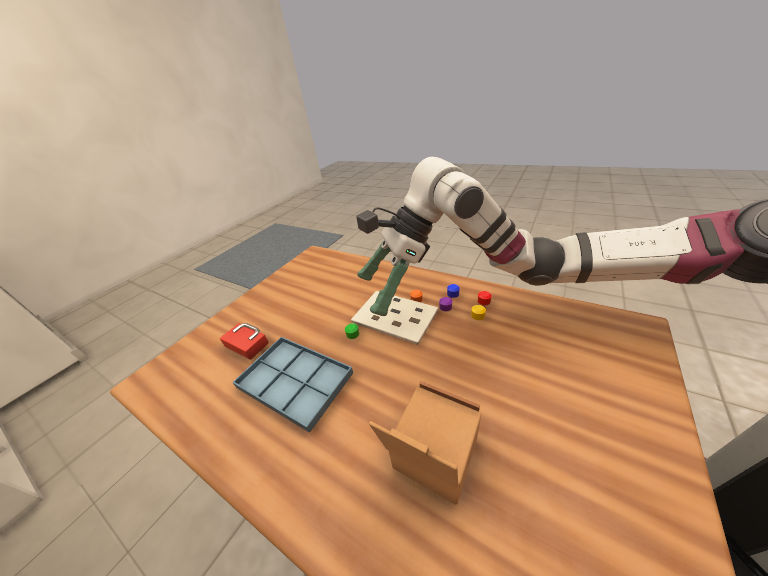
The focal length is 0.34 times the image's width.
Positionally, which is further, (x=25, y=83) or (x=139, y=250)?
(x=139, y=250)

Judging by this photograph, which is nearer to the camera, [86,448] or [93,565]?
[93,565]

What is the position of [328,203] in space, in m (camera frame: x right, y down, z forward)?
(-0.702, -1.069, 3.563)

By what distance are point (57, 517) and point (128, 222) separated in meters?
2.244

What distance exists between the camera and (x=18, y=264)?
2.006m

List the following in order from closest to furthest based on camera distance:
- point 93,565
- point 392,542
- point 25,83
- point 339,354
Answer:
point 392,542
point 339,354
point 93,565
point 25,83

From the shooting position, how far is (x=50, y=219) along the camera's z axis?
2.089 meters

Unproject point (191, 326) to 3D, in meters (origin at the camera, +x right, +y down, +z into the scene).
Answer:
(-1.320, 0.264, 1.931)

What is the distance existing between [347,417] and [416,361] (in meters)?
0.153

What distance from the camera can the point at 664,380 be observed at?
0.434 meters

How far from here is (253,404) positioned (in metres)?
0.482

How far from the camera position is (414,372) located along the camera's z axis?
0.497 metres

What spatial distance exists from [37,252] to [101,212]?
0.490 meters

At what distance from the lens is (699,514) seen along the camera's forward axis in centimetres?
31.0

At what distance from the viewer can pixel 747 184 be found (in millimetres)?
2672

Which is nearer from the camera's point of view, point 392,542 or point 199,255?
point 392,542

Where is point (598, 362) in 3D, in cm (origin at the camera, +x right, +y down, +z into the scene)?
(35.9, 12.5, 47.1)

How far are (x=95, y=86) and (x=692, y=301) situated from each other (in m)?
4.288

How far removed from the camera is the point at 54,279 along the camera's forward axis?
7.130ft

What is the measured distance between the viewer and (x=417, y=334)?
553 mm

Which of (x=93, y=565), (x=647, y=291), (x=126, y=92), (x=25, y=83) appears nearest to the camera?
(x=93, y=565)

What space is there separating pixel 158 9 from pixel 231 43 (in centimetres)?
64.2

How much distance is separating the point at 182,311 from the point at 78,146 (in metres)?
1.490
